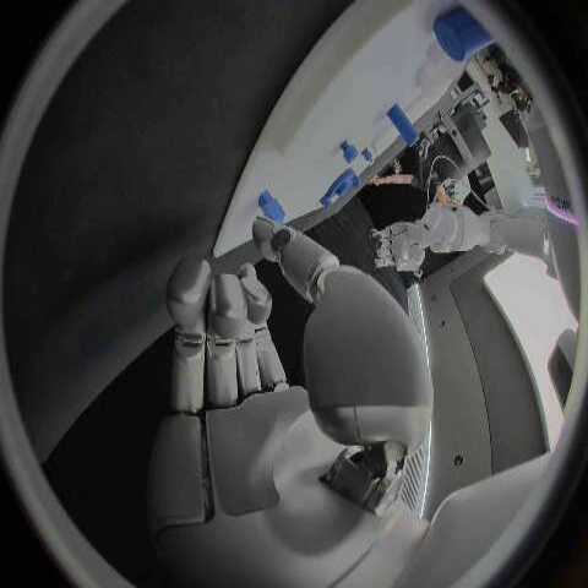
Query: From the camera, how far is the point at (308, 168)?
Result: Approximately 14.7 cm
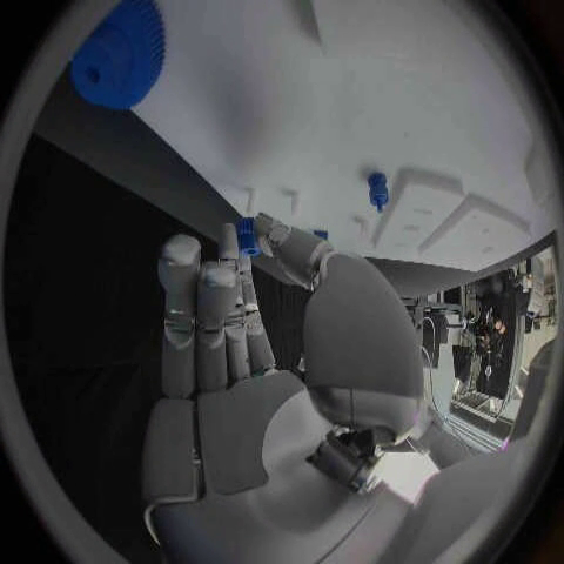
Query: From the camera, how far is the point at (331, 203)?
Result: Approximately 13.7 cm
